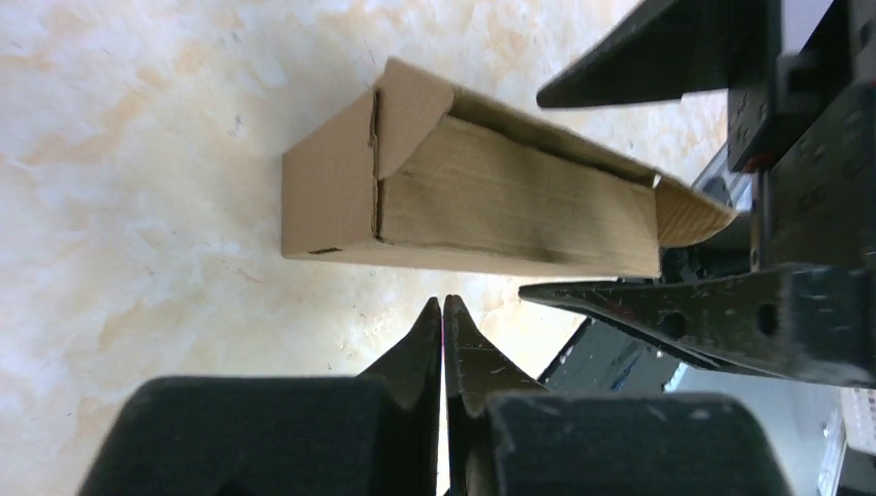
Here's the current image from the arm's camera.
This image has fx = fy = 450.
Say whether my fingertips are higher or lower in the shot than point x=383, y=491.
higher

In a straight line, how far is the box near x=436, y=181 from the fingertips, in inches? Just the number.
1.7

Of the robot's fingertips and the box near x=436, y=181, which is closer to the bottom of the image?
the robot's fingertips

